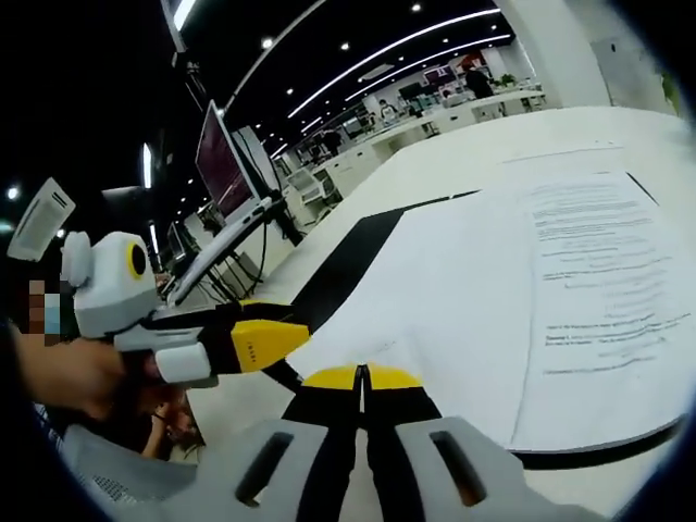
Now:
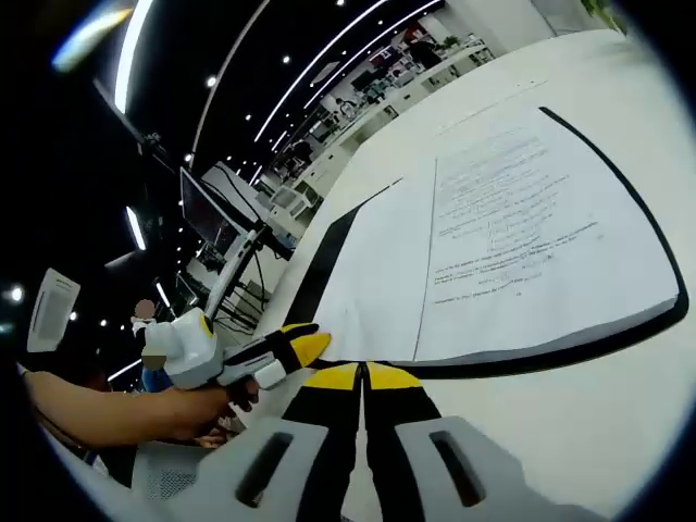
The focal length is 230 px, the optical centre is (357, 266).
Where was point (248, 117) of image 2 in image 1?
[289, 92]
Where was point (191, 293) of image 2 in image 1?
[180, 247]
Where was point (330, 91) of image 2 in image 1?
[374, 92]
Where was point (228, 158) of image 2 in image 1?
[257, 125]
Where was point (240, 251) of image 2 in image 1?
[247, 217]
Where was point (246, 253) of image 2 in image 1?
[253, 221]
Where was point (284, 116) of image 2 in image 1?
[323, 102]
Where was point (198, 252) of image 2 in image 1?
[200, 209]
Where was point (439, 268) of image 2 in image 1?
[551, 323]
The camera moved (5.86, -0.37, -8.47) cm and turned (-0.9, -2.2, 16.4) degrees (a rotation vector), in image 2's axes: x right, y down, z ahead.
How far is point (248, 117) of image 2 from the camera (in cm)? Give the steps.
Same point in image 1: (289, 92)
Lens distortion: too large to triangulate
Estimated depth ≈ 381.1 cm
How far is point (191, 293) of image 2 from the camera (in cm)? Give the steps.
Same point in image 1: (180, 247)
Lens distortion: too large to triangulate
Estimated depth ≈ 114.3 cm
